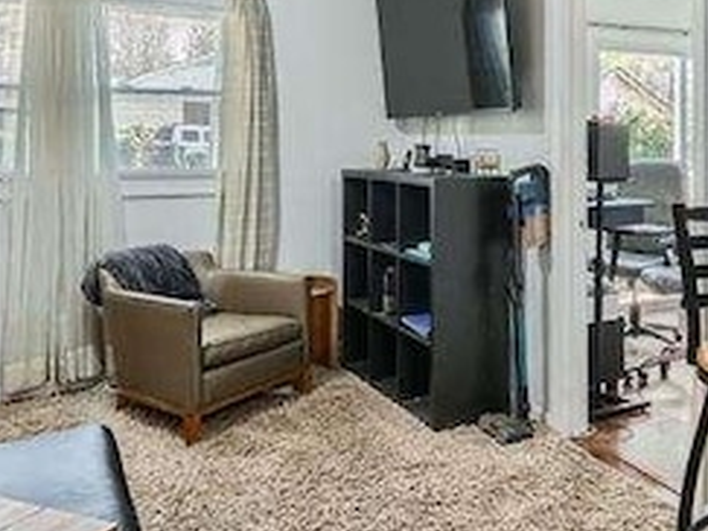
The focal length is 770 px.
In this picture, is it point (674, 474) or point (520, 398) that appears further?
point (520, 398)

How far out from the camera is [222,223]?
4522 mm

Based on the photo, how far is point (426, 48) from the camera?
3849 millimetres

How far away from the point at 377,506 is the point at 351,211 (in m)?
2.08

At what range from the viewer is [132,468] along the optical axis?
3.32m

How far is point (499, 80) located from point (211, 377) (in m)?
1.78

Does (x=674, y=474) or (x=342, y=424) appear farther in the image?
(x=342, y=424)

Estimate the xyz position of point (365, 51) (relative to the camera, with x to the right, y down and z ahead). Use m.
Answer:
(0.09, -1.35, 4.71)

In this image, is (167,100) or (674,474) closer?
(674,474)

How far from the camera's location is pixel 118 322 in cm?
377

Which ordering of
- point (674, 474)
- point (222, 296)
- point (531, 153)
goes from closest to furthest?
point (674, 474), point (531, 153), point (222, 296)

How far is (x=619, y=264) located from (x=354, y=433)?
201 cm

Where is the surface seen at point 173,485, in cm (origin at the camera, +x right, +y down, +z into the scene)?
(-61, 76, 315)

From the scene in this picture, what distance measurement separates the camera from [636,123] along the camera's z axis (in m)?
5.68

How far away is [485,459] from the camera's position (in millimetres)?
3175

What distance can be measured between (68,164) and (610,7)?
11.9 ft

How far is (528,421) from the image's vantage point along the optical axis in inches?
138

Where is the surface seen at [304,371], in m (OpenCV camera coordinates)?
(-0.20, 0.49, 4.05)

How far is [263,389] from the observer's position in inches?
152

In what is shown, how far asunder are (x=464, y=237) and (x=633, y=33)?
9.34 ft

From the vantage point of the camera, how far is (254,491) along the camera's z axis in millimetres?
3051

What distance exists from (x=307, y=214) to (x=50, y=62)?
1564 mm

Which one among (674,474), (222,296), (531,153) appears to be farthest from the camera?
(222,296)
